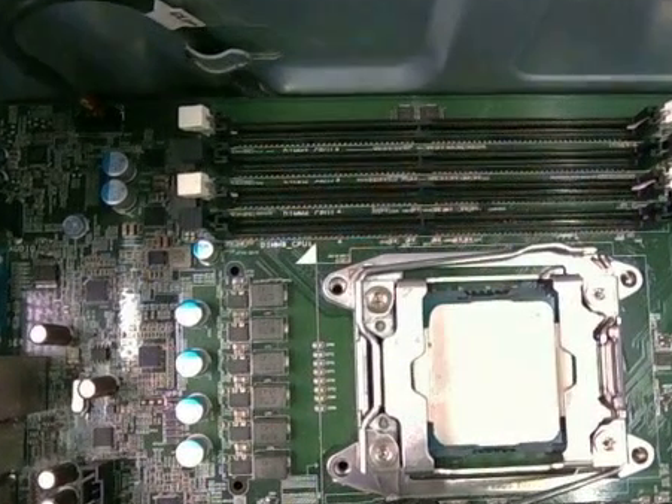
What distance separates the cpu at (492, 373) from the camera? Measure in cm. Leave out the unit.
17.6

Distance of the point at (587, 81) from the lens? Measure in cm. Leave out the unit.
19.3

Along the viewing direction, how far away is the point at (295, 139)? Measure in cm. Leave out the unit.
19.3

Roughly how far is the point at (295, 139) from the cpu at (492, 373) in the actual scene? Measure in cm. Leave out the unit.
9.6

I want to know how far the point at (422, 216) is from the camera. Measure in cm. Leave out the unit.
18.9

